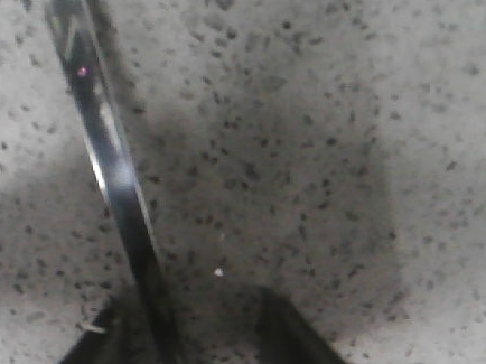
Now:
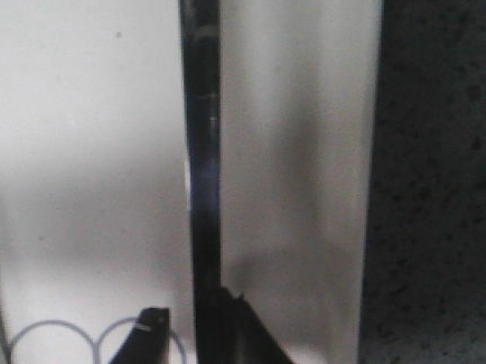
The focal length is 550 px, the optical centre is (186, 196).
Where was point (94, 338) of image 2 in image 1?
out of view
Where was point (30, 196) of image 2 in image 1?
out of view
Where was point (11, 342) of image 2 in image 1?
out of view
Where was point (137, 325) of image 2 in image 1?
on the gripper
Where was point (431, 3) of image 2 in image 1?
out of view
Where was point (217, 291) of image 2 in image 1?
moved
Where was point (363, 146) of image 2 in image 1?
out of view
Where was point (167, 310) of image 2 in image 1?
on the gripper
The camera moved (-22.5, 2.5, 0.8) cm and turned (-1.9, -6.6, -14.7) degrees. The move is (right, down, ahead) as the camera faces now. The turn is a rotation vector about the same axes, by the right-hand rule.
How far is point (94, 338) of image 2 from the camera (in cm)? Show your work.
Match in image 1: out of view, so can't triangulate
Depth ≈ 14.1 cm
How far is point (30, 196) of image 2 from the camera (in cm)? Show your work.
Match in image 1: out of view, so can't triangulate
Depth ≈ 12.9 cm
